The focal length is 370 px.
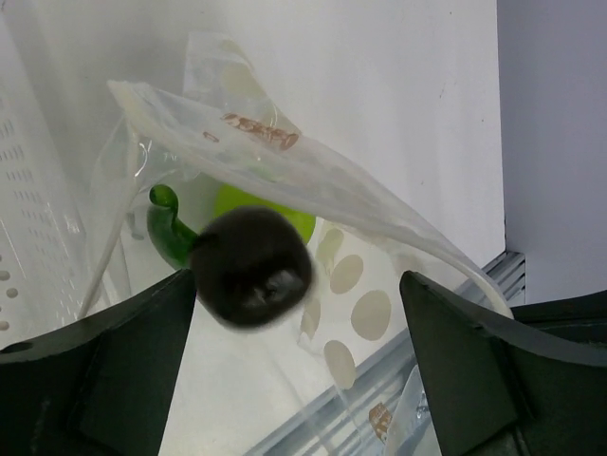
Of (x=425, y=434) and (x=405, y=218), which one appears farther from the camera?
(x=425, y=434)

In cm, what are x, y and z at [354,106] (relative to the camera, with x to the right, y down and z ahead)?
(5.3, -13.4, 39.6)

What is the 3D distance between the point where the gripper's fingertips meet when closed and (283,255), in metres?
0.024

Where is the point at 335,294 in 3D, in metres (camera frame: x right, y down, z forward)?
(0.034, 0.071, 0.413)

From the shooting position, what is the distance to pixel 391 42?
1.388 ft

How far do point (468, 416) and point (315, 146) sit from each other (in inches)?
12.05

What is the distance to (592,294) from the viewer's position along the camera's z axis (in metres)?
0.117

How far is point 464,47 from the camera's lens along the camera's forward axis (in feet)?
1.710

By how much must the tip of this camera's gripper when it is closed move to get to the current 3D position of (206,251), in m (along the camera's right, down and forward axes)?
(-0.044, -0.010, 0.023)

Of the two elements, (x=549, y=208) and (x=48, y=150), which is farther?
(x=549, y=208)

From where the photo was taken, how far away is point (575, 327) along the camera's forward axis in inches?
4.30

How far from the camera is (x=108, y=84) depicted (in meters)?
0.244

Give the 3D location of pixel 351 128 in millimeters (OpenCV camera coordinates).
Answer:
(50, -110, 398)

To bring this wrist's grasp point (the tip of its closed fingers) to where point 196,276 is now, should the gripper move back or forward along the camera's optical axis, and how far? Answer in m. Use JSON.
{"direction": "forward", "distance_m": 0.022}

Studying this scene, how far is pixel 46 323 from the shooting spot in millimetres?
237

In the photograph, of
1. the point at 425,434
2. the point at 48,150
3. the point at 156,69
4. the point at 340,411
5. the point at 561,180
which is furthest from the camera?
the point at 561,180

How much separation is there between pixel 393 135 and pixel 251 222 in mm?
318

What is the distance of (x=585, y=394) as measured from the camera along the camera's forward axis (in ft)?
0.177

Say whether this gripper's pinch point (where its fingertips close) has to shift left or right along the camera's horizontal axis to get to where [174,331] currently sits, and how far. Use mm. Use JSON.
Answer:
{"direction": "left", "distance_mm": 42}

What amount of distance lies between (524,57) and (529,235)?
1.077 ft

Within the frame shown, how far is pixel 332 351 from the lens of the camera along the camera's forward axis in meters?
0.421

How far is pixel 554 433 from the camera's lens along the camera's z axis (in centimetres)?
6.3

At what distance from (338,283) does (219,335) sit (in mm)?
147

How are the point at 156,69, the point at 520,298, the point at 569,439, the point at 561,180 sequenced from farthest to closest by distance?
1. the point at 520,298
2. the point at 561,180
3. the point at 156,69
4. the point at 569,439

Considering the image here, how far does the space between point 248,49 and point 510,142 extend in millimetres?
579

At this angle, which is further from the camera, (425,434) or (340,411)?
(425,434)

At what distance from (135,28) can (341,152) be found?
0.217 metres
